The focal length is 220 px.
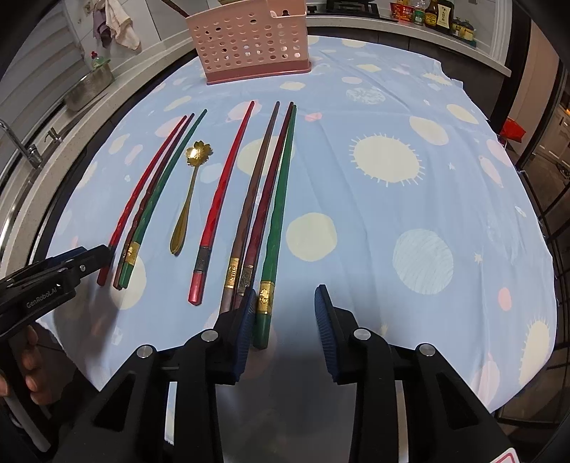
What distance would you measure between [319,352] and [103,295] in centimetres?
18.6

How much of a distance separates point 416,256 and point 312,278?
0.071 m

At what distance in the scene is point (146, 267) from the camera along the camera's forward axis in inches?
5.86

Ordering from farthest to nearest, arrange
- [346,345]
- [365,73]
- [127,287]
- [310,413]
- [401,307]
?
1. [365,73]
2. [127,287]
3. [401,307]
4. [310,413]
5. [346,345]

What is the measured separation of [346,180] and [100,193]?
299 millimetres

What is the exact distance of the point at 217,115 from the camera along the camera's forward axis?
0.777ft

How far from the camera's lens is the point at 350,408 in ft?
0.300

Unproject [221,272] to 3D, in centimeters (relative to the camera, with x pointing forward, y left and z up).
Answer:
(14.0, 4.3, -2.2)

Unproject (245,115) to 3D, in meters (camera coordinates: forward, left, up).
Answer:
(0.224, 0.047, 0.144)

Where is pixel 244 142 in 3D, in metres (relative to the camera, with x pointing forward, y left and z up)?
(0.200, 0.041, 0.094)

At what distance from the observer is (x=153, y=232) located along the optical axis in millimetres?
164

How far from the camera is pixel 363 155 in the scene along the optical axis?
0.173 m

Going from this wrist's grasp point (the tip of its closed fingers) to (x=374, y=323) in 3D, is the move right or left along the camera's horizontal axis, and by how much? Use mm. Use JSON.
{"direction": "right", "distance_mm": 49}

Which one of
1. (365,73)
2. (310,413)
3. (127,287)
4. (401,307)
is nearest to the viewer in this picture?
(310,413)

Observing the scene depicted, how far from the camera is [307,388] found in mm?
101

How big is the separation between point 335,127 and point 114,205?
0.254 m

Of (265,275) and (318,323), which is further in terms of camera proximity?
(265,275)

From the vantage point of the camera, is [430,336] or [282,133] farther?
[282,133]

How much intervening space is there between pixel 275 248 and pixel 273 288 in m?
0.027

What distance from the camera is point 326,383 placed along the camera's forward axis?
10.1cm

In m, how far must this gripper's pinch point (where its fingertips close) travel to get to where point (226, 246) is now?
0.056

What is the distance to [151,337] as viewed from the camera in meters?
0.123

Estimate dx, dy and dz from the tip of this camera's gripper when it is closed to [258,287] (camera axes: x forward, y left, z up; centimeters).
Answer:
(0.3, 1.8, 0.7)

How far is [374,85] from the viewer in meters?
0.240

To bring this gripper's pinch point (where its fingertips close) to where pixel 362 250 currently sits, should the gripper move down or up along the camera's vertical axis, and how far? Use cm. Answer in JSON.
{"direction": "up", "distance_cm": 3.0}

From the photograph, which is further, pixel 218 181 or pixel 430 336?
pixel 218 181

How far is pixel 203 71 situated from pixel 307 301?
0.507 meters
